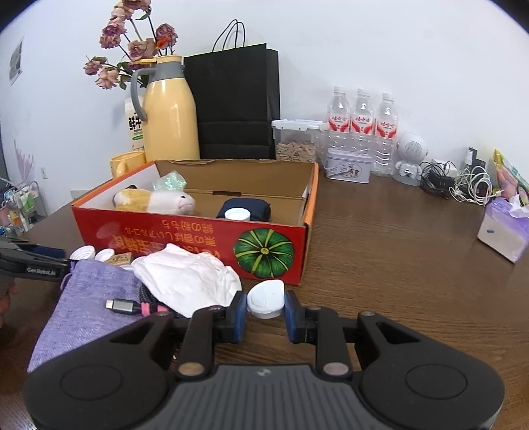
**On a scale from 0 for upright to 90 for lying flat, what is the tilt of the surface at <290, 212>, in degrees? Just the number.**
88

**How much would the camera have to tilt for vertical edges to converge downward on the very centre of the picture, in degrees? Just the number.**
64

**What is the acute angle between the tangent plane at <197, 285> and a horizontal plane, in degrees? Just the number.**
11

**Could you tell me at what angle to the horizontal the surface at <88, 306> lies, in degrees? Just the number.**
14

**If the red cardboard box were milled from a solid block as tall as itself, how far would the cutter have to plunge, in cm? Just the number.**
7.0

